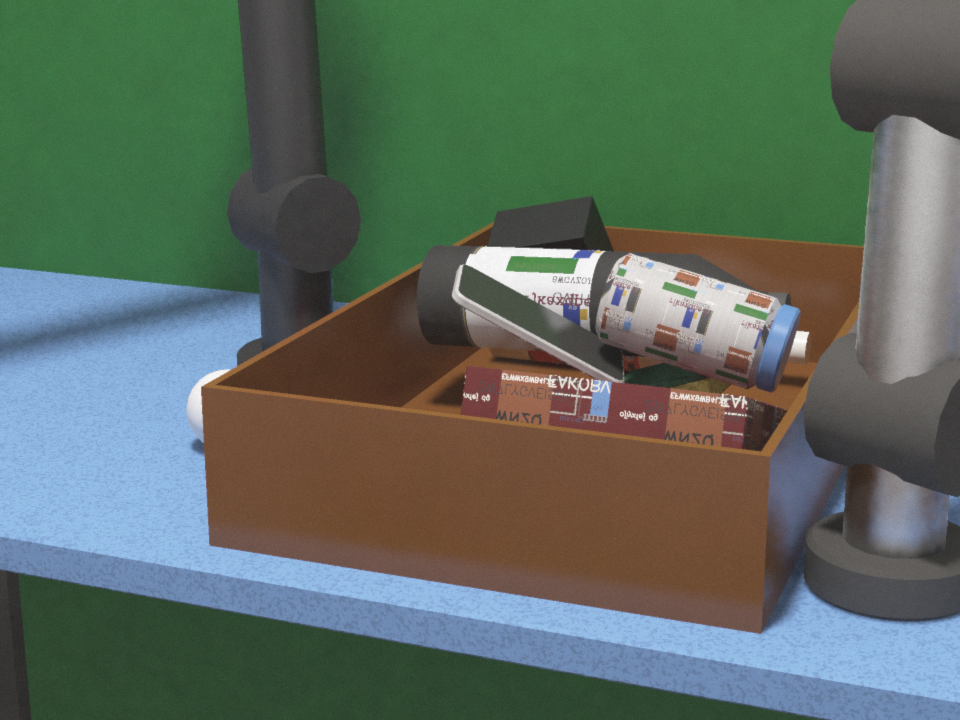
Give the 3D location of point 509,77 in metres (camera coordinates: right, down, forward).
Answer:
(0.030, -0.289, 1.702)

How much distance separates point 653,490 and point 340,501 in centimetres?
22.4

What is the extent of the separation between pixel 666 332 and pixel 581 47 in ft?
1.622

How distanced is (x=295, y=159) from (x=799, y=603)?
62.2cm

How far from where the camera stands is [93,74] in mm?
1887

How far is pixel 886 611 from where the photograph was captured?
1071mm

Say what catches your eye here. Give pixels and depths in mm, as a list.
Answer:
- phone (537, 325): 1296 mm

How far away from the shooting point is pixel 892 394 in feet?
3.448

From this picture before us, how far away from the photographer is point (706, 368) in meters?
1.274

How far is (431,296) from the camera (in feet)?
4.677

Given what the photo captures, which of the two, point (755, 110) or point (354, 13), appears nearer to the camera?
point (755, 110)

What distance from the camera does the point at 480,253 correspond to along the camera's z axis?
56.33 inches

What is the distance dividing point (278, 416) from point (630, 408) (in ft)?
0.797

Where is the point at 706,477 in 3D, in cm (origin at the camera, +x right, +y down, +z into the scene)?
(14.2, 7.4, 104.2)

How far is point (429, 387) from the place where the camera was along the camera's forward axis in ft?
5.052

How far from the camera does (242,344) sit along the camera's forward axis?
5.536 ft

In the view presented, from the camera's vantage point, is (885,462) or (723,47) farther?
(723,47)

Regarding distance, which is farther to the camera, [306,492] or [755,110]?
[755,110]
